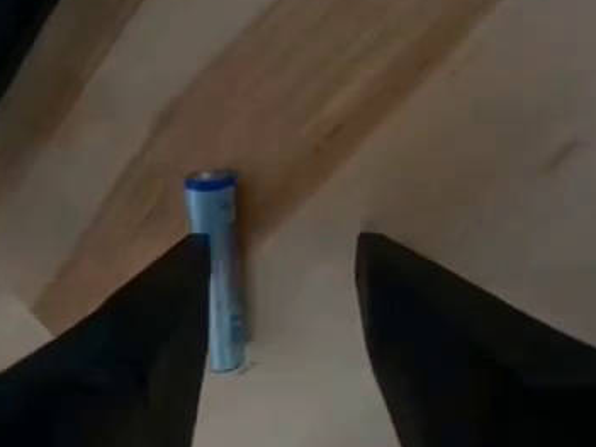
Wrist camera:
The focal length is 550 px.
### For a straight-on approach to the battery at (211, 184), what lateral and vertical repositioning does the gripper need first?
1.3 centimeters left and 1.3 centimeters up.

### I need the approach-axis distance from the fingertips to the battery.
0.7 centimeters.

